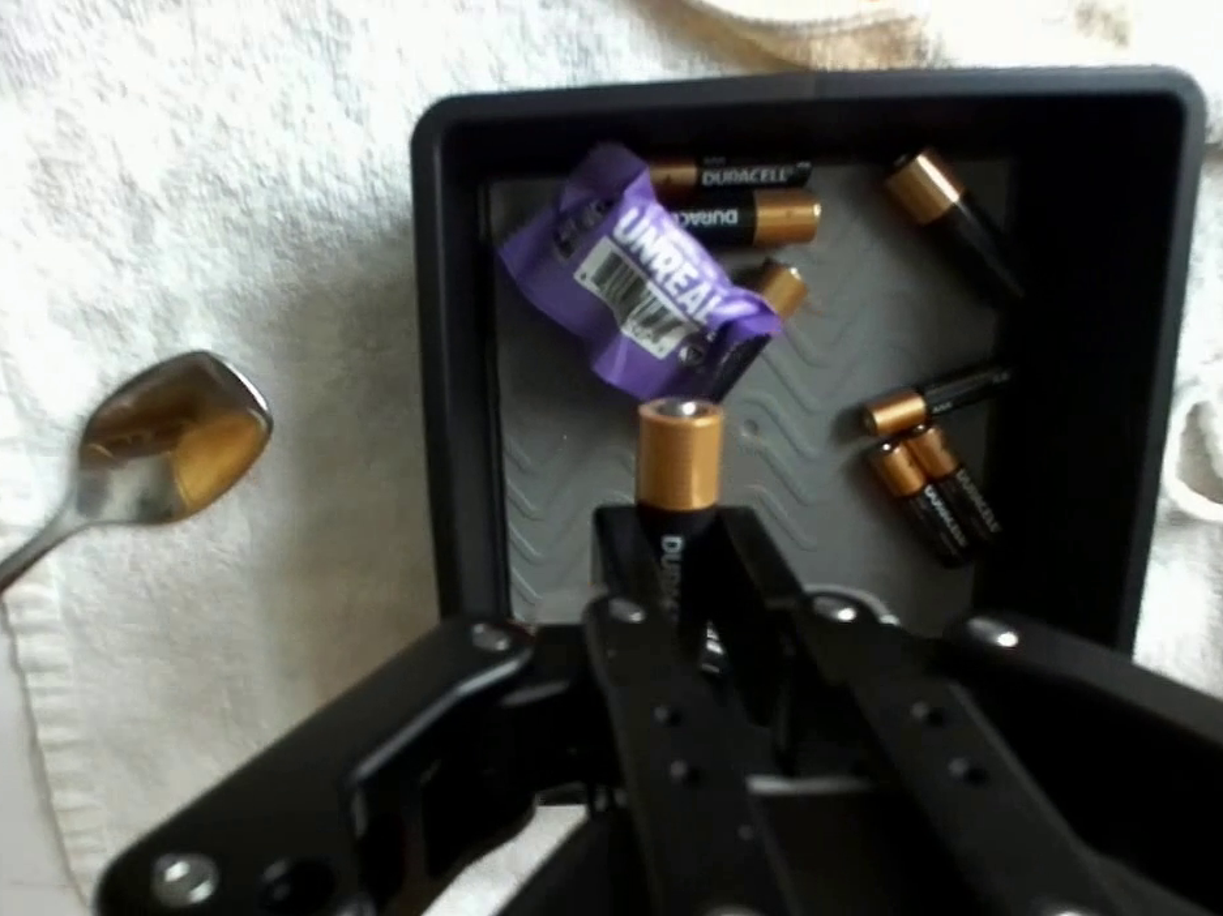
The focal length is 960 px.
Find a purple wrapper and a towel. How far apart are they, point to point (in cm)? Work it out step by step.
Purple wrapper: at (616, 274), depth ≈ 22.6 cm
Towel: at (141, 128), depth ≈ 24.5 cm
Gap across the image ≈ 12.6 cm
Depth gap = 24.5 - 22.6 = 1.9 cm
Distance = √(gap across the image² + depth gap²) = √(12.6² + 1.9²) = 12.7 cm
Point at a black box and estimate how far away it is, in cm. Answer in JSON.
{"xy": [1098, 131], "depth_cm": 22.4}
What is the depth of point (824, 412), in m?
0.27
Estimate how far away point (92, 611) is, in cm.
28.0
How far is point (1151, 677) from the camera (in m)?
0.11
